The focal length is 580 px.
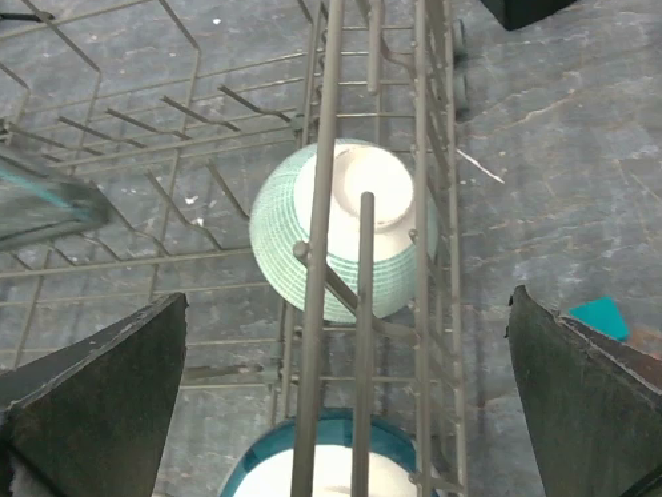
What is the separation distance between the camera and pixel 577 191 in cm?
37.6

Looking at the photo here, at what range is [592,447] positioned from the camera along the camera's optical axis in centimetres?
9.6

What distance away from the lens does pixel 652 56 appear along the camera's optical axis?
1.297 feet

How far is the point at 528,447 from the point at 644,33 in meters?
0.30

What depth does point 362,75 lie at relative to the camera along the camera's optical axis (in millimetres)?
480

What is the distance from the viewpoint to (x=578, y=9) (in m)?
0.43

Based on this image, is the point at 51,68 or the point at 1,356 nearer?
the point at 1,356

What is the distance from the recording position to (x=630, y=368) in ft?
0.30

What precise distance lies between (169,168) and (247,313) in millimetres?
168

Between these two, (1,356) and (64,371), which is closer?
(64,371)

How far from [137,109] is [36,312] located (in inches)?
8.16

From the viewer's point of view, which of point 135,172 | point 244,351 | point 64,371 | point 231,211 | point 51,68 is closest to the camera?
point 64,371

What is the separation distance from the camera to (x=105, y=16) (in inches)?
25.28

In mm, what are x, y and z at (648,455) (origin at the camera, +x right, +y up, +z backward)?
(44, -29, -78)

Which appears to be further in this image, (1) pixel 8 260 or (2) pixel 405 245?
(1) pixel 8 260

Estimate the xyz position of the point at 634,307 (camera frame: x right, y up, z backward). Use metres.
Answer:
(0.182, -0.035, -0.336)

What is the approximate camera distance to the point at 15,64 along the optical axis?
2.185 ft

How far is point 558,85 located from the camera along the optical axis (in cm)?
41.2

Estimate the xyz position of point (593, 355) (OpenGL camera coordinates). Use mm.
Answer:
(45, -18, -97)

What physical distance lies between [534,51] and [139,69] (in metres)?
0.38

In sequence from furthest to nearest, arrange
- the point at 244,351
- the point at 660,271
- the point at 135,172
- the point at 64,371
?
the point at 135,172 → the point at 244,351 → the point at 660,271 → the point at 64,371

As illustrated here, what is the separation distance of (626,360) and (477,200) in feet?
1.02

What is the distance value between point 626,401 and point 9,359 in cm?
51.7
